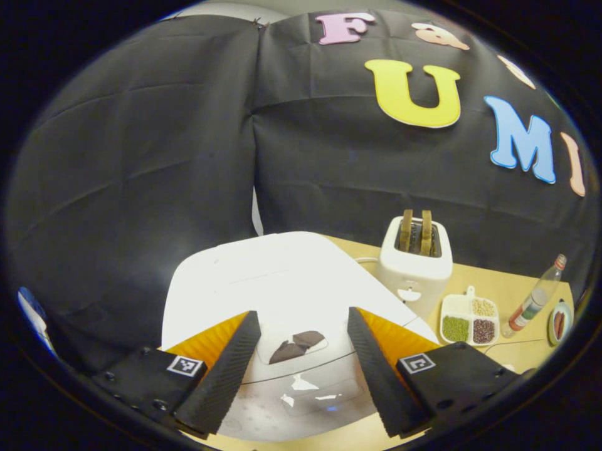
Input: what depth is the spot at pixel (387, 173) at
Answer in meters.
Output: Somewhere near 0.540 m.
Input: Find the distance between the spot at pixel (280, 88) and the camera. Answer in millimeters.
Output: 566 mm or so.
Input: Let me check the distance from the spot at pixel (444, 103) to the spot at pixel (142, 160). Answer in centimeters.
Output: Around 85.8 cm.
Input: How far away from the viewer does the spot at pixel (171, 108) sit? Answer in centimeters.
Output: I'd estimate 40.3 cm.
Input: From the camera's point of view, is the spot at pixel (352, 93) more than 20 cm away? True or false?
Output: True.
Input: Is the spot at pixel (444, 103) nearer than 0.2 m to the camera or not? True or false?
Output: False.
